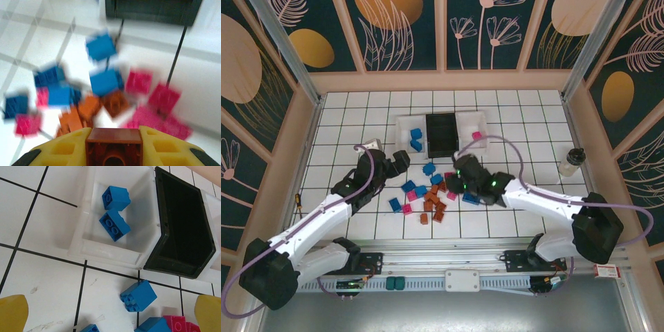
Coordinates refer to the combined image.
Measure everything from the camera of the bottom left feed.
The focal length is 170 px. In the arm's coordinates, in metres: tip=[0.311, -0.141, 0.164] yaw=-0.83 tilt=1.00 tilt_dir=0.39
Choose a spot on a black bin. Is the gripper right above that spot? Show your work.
Black bin: at (186, 227)
Where the gripper would land: (52, 314)
Offset right in the picture ≈ 0.238 m
Offset up in the picture ≈ 0.170 m
Picture right, in the arm's axes = (cos(yaw), sin(yaw)) = (cos(-0.83), sin(-0.83)) = (0.675, -0.738)
Picture up, in the arm's axes = (-sin(yaw), cos(yaw)) = (0.738, 0.675)
Move = offset right × picture right + offset up × picture up = 0.238 × (0.675, -0.738) + 0.170 × (0.738, 0.675) = (0.286, -0.061) m
New position = tip + move = (0.311, -0.141) + (0.286, -0.061) = (0.597, -0.202) m
Distance to move = √(0.286² + (-0.061)²) = 0.292 m
Lined up (within 0.02 m)? 0.292 ≥ 0.02, so no
